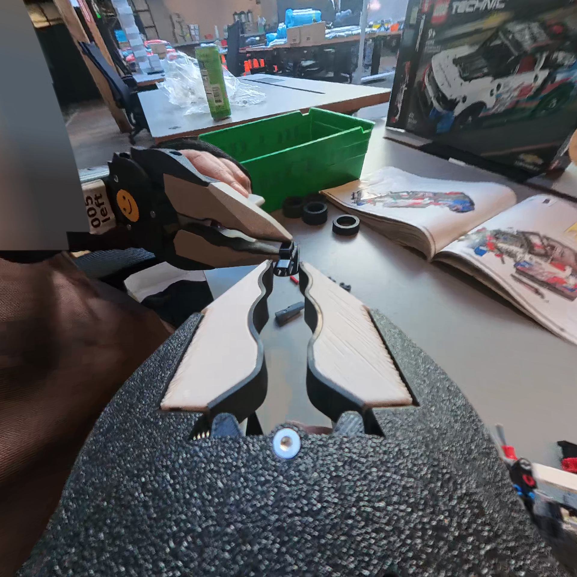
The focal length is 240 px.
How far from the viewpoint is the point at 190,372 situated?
0.233ft

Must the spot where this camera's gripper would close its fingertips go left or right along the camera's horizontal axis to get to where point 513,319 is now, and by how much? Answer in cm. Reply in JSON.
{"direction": "right", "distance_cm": 24.0}

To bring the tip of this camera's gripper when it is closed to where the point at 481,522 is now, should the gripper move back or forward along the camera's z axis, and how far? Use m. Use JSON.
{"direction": "back", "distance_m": 0.111}

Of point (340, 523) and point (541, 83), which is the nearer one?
point (340, 523)

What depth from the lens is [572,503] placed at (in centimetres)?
13.8

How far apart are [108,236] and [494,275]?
416 mm

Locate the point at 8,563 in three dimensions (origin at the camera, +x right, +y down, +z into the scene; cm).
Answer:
(-14.9, 14.6, 12.9)

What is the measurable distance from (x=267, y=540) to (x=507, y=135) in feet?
2.35

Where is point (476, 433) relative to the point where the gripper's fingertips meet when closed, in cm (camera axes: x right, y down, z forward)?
(4.5, 4.8, -9.5)

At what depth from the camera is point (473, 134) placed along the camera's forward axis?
0.54 meters

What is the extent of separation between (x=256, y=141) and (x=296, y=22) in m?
3.63

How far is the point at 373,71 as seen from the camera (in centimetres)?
320.5

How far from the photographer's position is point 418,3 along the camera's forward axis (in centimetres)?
55.3

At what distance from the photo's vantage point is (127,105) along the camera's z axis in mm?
2645

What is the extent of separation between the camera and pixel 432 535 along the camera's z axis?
4.0 cm

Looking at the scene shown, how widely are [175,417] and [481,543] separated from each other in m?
0.06

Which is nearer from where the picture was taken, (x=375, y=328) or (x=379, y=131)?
(x=375, y=328)

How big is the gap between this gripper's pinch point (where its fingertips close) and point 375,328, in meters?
0.08

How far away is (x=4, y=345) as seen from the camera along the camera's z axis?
157mm

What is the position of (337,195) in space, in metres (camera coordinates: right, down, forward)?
(0.093, -0.174, 0.455)

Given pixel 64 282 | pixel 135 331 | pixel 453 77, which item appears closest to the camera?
pixel 64 282

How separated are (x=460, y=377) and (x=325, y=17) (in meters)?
4.48

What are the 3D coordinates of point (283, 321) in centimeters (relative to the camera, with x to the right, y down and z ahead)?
(-0.5, 3.9, 28.4)

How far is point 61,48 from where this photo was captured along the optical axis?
4281mm

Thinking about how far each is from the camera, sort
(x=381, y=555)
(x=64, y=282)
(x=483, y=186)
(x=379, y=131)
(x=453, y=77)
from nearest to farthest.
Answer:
1. (x=381, y=555)
2. (x=64, y=282)
3. (x=483, y=186)
4. (x=453, y=77)
5. (x=379, y=131)

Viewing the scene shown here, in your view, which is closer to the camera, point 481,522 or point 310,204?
point 481,522

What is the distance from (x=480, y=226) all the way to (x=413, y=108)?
52.5 centimetres
